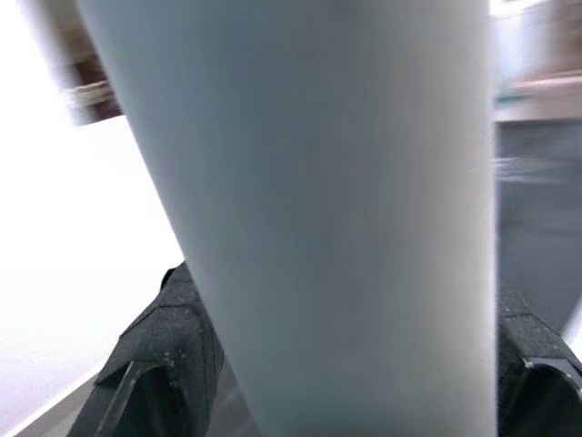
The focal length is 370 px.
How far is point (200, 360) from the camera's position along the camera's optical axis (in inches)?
2.61

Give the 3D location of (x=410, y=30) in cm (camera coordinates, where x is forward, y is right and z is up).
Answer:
(4.6, 1.5, 2.3)

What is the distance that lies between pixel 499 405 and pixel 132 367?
0.208 feet

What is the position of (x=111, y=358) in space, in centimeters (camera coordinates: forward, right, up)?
(6.2, -3.1, -2.5)

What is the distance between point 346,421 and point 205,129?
0.167 feet

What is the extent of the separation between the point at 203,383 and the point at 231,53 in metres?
0.058

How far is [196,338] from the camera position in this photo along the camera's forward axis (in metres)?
0.065

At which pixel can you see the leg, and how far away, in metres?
(346,210), 0.050 metres

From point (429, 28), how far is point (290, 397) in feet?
0.194

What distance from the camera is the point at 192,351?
0.064 metres

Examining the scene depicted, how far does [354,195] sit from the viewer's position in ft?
0.164

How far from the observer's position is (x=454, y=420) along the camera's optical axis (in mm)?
61

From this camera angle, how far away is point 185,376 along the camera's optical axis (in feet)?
0.206

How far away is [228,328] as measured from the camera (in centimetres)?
6.0

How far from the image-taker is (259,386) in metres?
0.063
